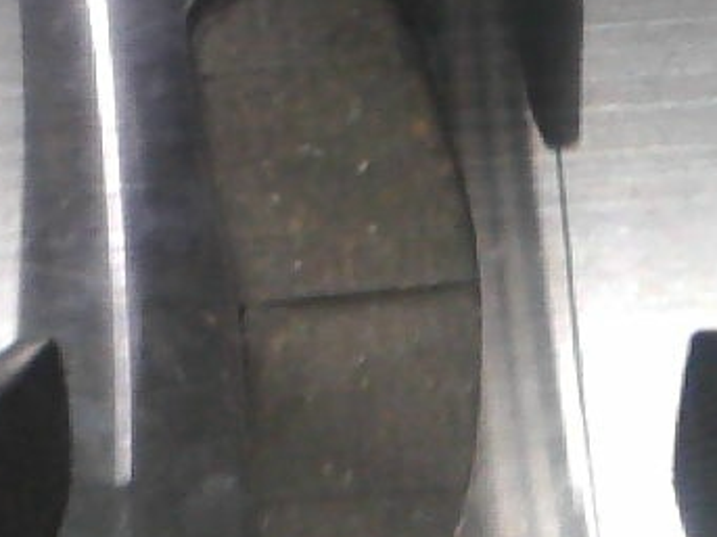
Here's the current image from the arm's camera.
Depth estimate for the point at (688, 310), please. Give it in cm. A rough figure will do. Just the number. 17
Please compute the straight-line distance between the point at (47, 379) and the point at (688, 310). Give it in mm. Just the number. 107
